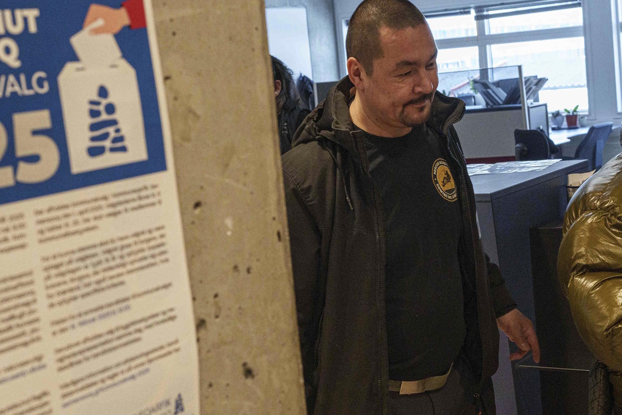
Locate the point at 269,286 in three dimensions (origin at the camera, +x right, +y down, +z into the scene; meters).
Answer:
(-0.04, 0.07, 0.78)

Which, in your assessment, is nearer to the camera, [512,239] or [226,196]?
[226,196]

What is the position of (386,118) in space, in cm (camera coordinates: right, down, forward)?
(17, -20, 197)

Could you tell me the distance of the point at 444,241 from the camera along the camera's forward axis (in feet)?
6.56

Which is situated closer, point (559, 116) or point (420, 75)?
point (420, 75)

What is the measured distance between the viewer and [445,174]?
2.04 meters

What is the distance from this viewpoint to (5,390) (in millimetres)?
556

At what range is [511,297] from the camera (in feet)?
7.32

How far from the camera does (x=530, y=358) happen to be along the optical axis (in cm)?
251

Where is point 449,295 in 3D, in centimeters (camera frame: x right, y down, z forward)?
(31, 20, 197)

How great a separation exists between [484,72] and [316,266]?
654 cm

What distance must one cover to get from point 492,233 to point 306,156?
691mm

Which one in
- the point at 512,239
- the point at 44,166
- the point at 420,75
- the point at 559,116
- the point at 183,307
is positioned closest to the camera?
the point at 44,166

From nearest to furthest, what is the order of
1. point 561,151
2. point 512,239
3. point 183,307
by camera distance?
point 183,307, point 512,239, point 561,151

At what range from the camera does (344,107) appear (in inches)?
76.2

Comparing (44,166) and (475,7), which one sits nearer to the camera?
(44,166)

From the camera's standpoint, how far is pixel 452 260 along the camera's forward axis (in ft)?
6.57

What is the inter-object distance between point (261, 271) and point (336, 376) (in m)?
1.11

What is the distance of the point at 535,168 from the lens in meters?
2.75

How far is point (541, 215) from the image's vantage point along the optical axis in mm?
2561

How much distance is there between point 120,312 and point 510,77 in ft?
24.4

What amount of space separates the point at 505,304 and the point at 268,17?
9180mm

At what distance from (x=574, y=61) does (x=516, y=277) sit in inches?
334
